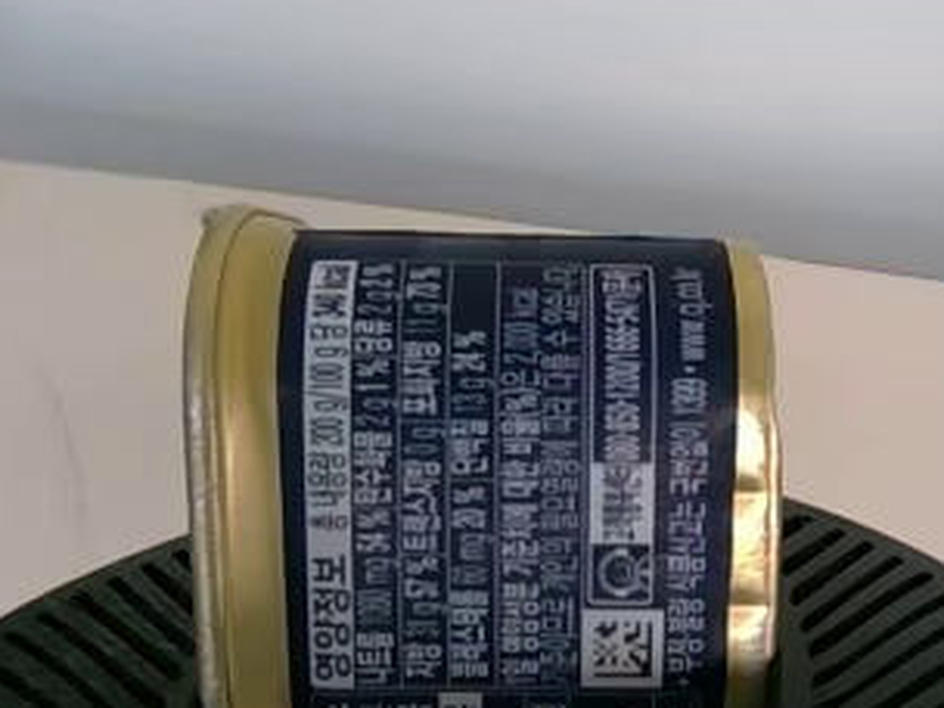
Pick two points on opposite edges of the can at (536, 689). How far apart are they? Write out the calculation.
True size ~ 4.6 cm
Edge pixels: (202, 700), (764, 682)
Size in the image = sqrt((764 - 202)**2 + (700 - 682)**2) = 562 px
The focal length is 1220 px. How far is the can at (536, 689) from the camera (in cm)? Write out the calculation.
Depth = focal length * true size / size in the image = 1220 * 4.6 / 562 = 10.0 cm
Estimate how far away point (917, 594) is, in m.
0.111
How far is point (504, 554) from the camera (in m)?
0.099
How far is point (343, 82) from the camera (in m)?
0.539
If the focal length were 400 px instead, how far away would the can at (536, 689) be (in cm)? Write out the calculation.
Depth = focal length * true size / size in the image = 400 * 4.6 / 562 = 3.3 cm
